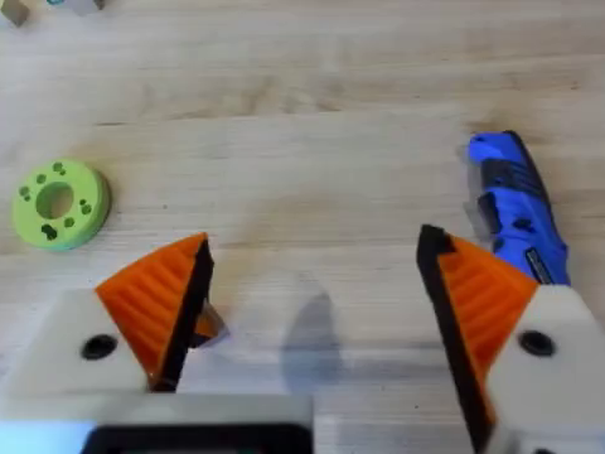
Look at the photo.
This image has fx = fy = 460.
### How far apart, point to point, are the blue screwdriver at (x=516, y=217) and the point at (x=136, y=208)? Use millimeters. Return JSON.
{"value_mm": 337}

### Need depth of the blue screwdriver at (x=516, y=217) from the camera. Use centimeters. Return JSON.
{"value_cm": 37.0}

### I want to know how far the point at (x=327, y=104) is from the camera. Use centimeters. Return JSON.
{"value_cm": 45.0}

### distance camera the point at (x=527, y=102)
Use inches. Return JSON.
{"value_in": 17.1}

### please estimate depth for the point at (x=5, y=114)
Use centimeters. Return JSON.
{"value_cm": 47.9}

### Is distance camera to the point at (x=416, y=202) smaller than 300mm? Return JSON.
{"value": false}

